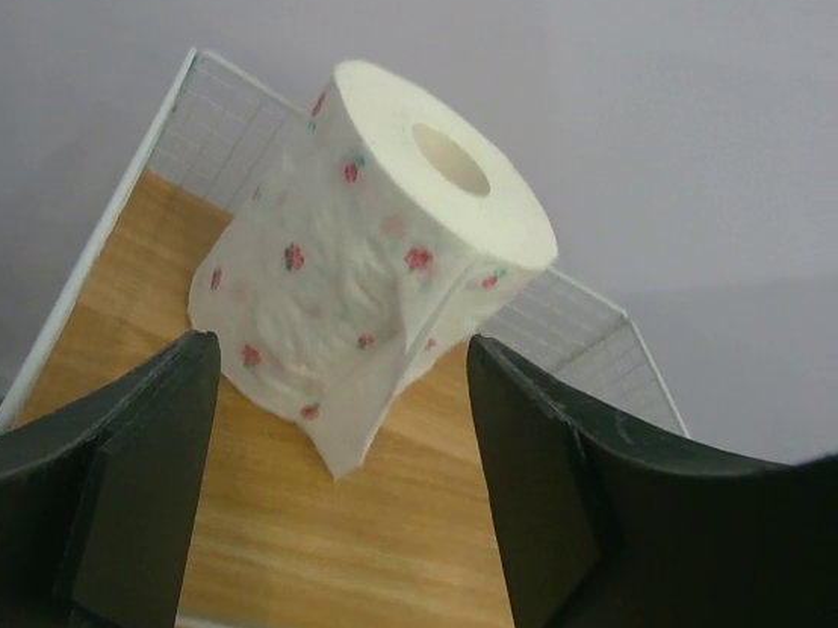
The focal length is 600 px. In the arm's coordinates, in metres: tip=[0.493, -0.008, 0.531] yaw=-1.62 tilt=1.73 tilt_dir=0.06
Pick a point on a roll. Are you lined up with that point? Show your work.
Roll: at (392, 229)
Going straight down, the gripper lands at: (190, 503)
Offset right in the picture ~ 0.012 m
Offset up in the picture ~ 0.048 m
Picture right, in the arm's axes = (cos(yaw), sin(yaw)) = (cos(-1.62), sin(-1.62)) = (-0.049, -0.999)
Picture up, in the arm's axes = (-sin(yaw), cos(yaw)) = (0.999, -0.049)
Move = offset right * picture right + offset up * picture up = 0.012 * (-0.049, -0.999) + 0.048 * (0.999, -0.049) = (0.047, -0.014) m
Goal = tip + move = (0.493, -0.008) + (0.047, -0.014) = (0.540, -0.022) m
Length of the move = sqrt(0.047**2 + (-0.014)**2) = 0.049 m
Lined up (within 0.02 m)? 0.049 >= 0.02, so no
